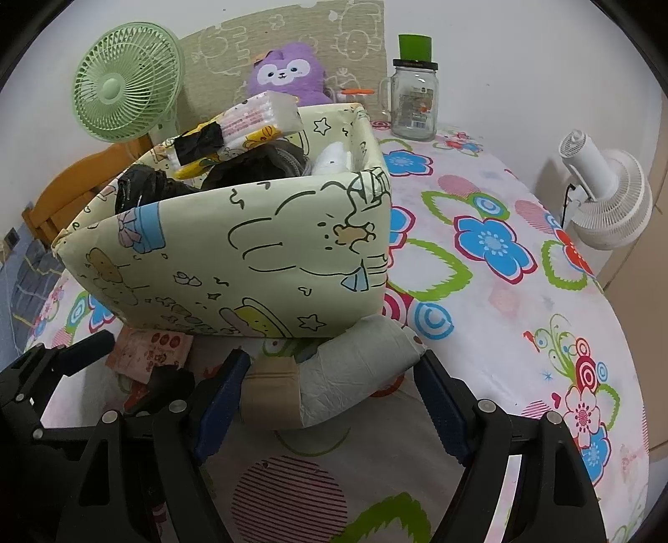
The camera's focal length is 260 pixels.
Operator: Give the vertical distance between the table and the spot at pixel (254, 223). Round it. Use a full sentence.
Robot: The spot at pixel (254, 223) is 0.09 m above the table.
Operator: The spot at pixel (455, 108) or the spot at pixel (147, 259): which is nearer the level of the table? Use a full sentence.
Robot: The one that's lower is the spot at pixel (455, 108).
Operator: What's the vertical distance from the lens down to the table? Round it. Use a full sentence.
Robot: The camera is 0.13 m above the table.
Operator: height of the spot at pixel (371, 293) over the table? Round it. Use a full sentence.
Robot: The spot at pixel (371, 293) is 0.04 m above the table.
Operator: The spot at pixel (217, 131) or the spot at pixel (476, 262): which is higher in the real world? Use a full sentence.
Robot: The one that's higher is the spot at pixel (217, 131).
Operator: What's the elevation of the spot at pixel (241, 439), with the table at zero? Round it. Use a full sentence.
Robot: Measured up from the table, the spot at pixel (241, 439) is at 0.00 m.
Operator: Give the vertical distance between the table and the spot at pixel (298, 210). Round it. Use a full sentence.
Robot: Relative to the table, the height of the spot at pixel (298, 210) is 0.09 m.
